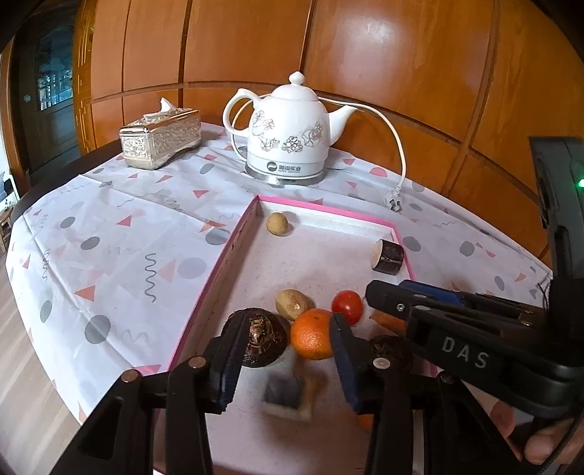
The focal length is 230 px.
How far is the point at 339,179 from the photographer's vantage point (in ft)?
1.411

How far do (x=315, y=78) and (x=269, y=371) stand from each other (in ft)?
1.726

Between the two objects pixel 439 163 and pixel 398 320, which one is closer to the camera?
pixel 398 320

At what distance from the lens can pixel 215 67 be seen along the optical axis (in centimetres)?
47.1

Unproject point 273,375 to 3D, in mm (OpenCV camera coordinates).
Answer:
(-13, 99, 146)

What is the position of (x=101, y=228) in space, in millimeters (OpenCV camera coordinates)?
(-264, -18, 244)

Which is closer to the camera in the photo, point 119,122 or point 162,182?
point 162,182

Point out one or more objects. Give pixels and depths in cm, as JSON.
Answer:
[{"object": "mandarin", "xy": [312, 335], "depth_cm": 14.2}, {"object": "dark round fruit", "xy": [259, 340], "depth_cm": 14.4}, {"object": "cherry tomato", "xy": [347, 306], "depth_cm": 18.1}, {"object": "brown kiwi-like fruit", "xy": [294, 303], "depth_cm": 17.6}, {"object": "pink-rimmed tray", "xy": [235, 242], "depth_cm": 22.9}]

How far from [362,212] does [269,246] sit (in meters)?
0.156

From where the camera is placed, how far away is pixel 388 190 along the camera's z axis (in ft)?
1.446

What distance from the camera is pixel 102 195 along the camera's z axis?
0.307 m

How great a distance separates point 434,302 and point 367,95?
45.8 centimetres

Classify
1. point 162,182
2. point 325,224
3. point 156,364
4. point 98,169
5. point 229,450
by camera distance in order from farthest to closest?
point 98,169 → point 162,182 → point 325,224 → point 156,364 → point 229,450

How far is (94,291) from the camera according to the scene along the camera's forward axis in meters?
0.169

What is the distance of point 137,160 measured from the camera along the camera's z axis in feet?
1.281

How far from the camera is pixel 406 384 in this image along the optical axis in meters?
0.061

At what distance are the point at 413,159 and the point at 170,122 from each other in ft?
1.677

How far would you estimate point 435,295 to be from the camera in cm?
13.7
